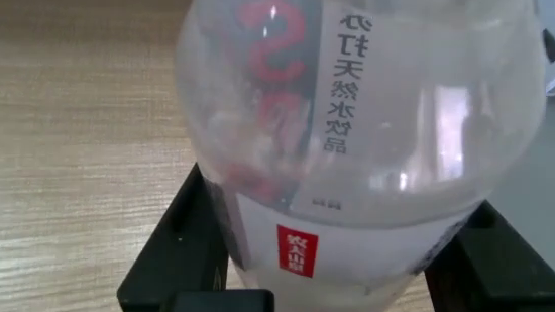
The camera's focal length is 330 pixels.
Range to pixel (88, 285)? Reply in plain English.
Maybe 157 mm.

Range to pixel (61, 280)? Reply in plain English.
Maybe 155 mm.

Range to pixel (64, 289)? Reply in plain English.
Maybe 154 mm.

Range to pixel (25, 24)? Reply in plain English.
Maybe 211 mm.

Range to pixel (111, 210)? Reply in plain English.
Maybe 173 mm.

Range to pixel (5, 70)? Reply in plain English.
Maybe 194 mm.

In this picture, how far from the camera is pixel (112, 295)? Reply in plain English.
158 mm.

